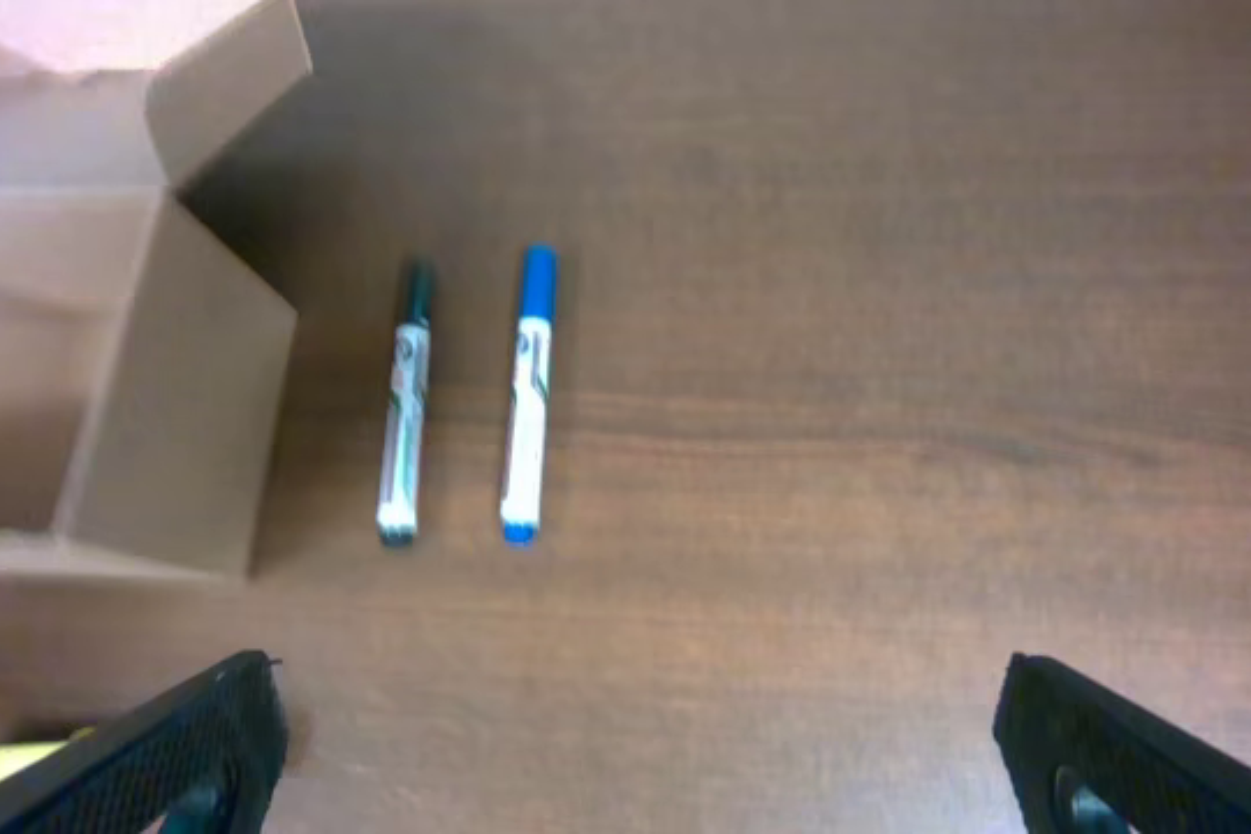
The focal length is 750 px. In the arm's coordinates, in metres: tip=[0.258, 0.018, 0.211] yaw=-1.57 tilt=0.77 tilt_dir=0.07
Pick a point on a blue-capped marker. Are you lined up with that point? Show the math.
Blue-capped marker: at (538, 293)
Spot straight below the gripper: (685, 681)
Offset right in the image ≈ -0.067 m
Offset up in the image ≈ 0.170 m
Image right, in the arm's axes = (cos(yaw), sin(yaw)) = (cos(-1.57), sin(-1.57)) = (0.001, -1.000)
Image up, in the arm's axes = (-sin(yaw), cos(yaw)) = (1.000, 0.001)
Move = offset right × image right + offset up × image up = -0.067 × (0.001, -1.000) + 0.170 × (1.000, 0.001) = (0.170, 0.067) m
Goal = tip + move = (0.258, 0.018) + (0.170, 0.067) = (0.428, 0.085) m
Distance to move = √(0.170² + 0.067²) = 0.183 m
Lined up (within 0.02 m)? 0.183 ≥ 0.02, so no
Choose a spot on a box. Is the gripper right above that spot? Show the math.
Box: at (110, 346)
Spot straight below the gripper: (685, 681)
Offset right in the image ≈ -0.196 m
Offset up in the image ≈ 0.107 m
Image right, in the arm's axes = (cos(yaw), sin(yaw)) = (cos(-1.57), sin(-1.57)) = (0.001, -1.000)
Image up, in the arm's axes = (-sin(yaw), cos(yaw)) = (1.000, 0.001)
Move = offset right × image right + offset up × image up = -0.196 × (0.001, -1.000) + 0.107 × (1.000, 0.001) = (0.107, 0.196) m
Goal = tip + move = (0.258, 0.018) + (0.107, 0.196) = (0.365, 0.214) m
Distance to move = √(0.107² + 0.196²) = 0.223 m
Lined up (within 0.02 m)? 0.223 ≥ 0.02, so no
